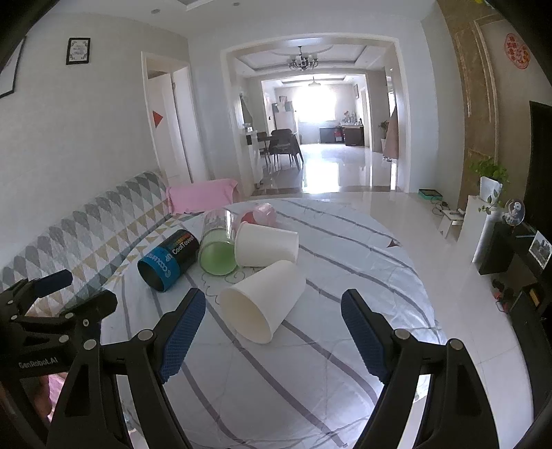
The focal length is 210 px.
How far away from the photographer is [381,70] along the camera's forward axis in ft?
10.416

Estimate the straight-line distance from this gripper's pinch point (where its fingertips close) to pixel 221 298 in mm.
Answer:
109

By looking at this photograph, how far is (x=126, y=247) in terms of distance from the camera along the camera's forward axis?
1.170 metres

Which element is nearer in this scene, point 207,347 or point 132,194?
point 207,347

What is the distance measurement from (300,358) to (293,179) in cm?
345.2

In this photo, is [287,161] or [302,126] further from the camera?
[302,126]

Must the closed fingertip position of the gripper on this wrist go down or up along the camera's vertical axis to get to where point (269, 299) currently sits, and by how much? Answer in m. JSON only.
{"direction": "down", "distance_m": 0.024}

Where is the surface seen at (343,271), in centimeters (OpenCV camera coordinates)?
(10.5, 5.1, 30.0)

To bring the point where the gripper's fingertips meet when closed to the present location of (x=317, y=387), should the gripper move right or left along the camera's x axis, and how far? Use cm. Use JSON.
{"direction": "right", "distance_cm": 4.1}

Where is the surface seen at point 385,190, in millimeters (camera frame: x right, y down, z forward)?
(1578, -653, 2618)

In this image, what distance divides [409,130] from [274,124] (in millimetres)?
3557

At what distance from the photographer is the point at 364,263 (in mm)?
306

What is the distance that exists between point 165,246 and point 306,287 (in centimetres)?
23.2

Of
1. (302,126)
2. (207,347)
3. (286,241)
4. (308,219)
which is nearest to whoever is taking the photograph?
(207,347)

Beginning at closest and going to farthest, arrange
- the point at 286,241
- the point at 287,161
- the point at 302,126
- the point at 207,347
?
the point at 207,347 → the point at 286,241 → the point at 287,161 → the point at 302,126

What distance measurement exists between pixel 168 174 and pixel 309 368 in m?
2.892

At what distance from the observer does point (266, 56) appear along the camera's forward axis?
10.412ft

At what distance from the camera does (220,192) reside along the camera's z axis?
1.516 meters

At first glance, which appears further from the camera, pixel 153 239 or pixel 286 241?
pixel 153 239

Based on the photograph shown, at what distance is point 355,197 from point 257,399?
8.668ft

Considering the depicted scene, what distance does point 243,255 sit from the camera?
309 mm

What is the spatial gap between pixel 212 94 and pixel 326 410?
9.868 ft

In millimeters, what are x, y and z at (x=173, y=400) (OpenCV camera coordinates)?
(-101, 167, 151)

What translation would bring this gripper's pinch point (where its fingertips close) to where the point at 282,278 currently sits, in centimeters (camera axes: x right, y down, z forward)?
(1.0, 0.9, 9.9)

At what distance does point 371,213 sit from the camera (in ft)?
6.691

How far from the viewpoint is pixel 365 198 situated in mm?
2416

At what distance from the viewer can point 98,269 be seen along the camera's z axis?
0.942 metres
